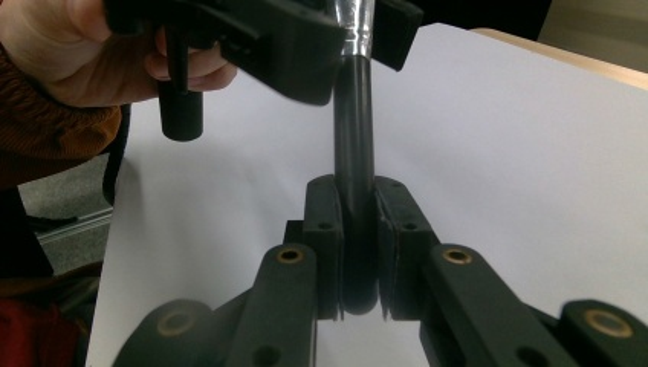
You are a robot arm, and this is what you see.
pixel (534, 268) depth (from camera) (inches): 7.3
pixel (586, 51) depth (from camera) (inches): 51.7
pixel (624, 220) depth (from camera) (inches): 8.1
pixel (479, 346) depth (from camera) (inches): 1.9
